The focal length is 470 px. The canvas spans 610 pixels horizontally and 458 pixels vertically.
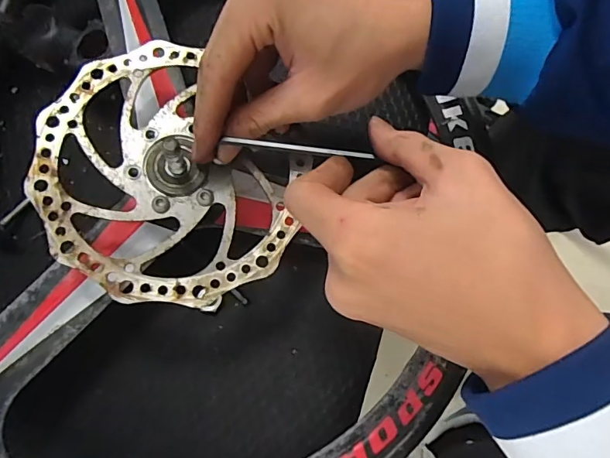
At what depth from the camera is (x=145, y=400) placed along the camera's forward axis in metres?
0.295

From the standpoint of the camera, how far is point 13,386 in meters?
0.256

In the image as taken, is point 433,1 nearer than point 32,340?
Yes

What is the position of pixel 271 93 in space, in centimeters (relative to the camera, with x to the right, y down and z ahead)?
(-1.7, -6.9, 23.6)

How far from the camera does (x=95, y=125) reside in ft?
1.153

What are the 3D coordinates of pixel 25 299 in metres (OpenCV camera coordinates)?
(-0.159, 0.040, 0.266)

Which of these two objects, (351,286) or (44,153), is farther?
(44,153)

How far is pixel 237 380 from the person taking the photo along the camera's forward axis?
0.971 ft

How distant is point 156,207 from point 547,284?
0.624 ft

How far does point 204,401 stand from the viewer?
29.3 cm

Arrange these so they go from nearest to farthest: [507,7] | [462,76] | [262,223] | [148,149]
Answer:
[507,7] < [462,76] < [148,149] < [262,223]

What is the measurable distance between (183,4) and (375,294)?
1.008 ft

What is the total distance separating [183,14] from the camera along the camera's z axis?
0.370 metres

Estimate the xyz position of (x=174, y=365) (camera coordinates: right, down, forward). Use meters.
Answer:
(-0.084, 0.088, 0.303)

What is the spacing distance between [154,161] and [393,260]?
0.156 meters

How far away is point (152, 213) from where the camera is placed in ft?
0.836

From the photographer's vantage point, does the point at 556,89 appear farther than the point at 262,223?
No

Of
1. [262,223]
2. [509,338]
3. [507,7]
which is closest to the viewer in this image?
[509,338]

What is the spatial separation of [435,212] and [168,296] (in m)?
0.145

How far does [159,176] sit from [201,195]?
26mm

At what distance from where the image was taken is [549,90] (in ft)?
0.749

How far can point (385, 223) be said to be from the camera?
0.555 feet

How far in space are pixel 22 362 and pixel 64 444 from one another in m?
0.068
